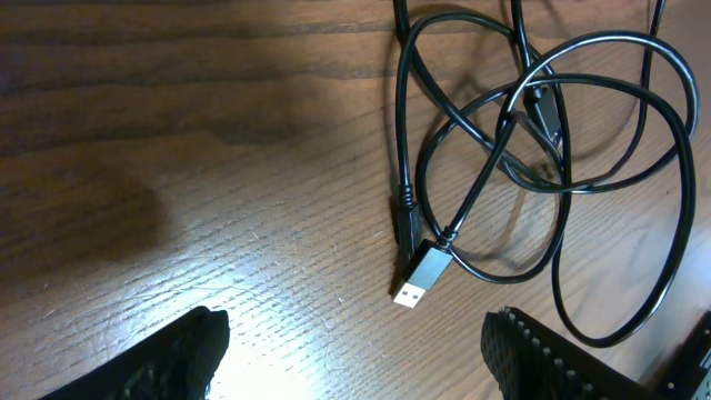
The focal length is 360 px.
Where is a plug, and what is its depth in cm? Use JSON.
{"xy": [426, 267], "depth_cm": 16.6}
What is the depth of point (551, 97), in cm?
20.5
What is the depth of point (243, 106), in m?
0.125
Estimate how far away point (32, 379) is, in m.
0.104
